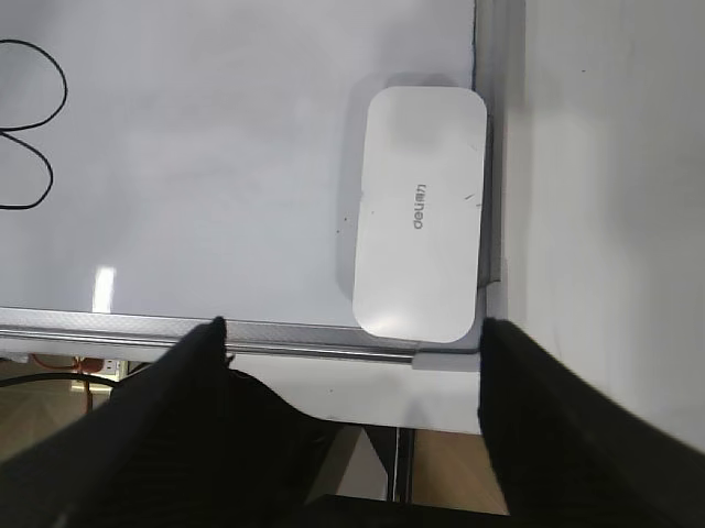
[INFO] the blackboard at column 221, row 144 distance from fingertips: 226 millimetres
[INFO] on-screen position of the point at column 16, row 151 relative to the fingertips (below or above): above
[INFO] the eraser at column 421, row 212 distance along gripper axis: 148 millimetres
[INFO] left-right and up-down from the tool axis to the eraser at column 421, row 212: 38 millimetres to the right / 23 millimetres down
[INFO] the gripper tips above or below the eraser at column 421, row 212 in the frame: below
